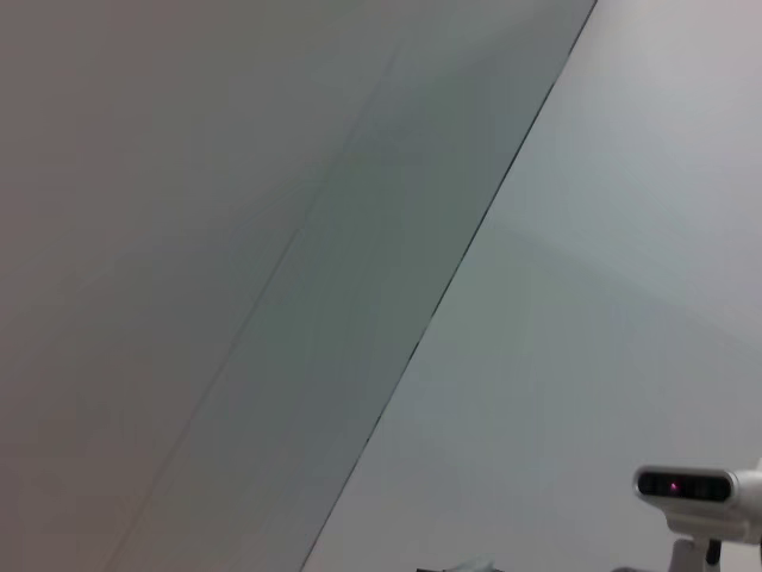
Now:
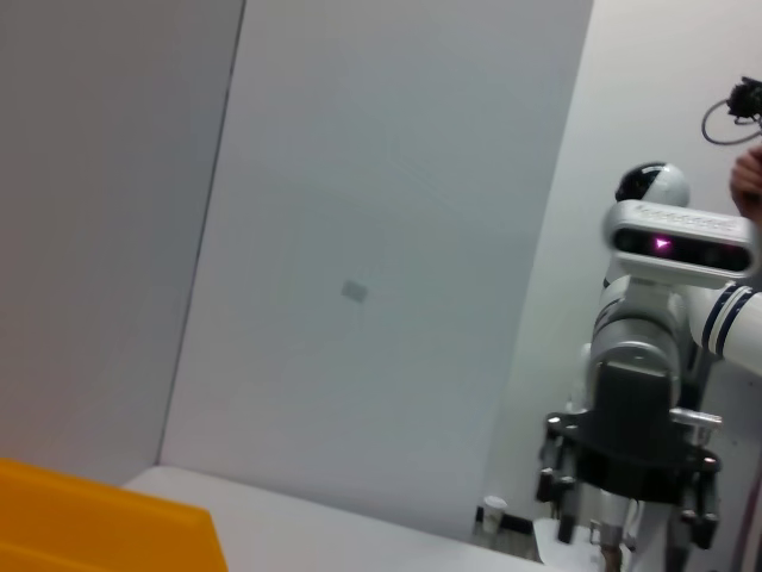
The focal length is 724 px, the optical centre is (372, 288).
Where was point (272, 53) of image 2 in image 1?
[463, 330]
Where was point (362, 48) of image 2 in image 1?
[550, 350]
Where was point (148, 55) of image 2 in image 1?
[364, 319]
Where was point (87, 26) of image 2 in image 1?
[330, 294]
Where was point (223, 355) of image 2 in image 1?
out of view
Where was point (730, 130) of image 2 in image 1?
out of view
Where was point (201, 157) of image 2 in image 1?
[371, 408]
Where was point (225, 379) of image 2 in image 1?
out of view
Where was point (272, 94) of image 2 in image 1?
[452, 367]
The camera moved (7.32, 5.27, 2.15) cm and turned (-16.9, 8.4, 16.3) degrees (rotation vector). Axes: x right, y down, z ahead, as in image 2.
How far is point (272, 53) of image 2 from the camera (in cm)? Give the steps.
Match in image 1: (463, 330)
Lens distortion: small
With the camera's turn undone = (463, 330) rotated by (16.9, -8.4, -16.3) degrees = (336, 103)
Disparity in x = 336 − 272 = 64 px
Pixels from centre = 336 − 372 = -36 px
Depth = (focal length × move right − pixels from centre × move ahead) ÷ disparity = (724 × 7.32 − (-36) × 2.15) ÷ 64 = (5299.68 − (-77.4)) ÷ 64 = 5377.08 ÷ 64 = 84.0 cm
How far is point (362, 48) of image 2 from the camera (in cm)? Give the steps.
Match in image 1: (550, 350)
Lens distortion: small
With the camera's turn undone = (550, 350) rotated by (16.9, -8.4, -16.3) degrees = (424, 100)
Disparity in x = 424 − 362 = 62 px
Pixels from centre = 424 − 372 = 52 px
Depth = (focal length × move right − pixels from centre × move ahead) ÷ disparity = (724 × 7.32 − 52 × 2.15) ÷ 62 = (5299.68 − 111.8) ÷ 62 = 5187.88 ÷ 62 = 83.7 cm
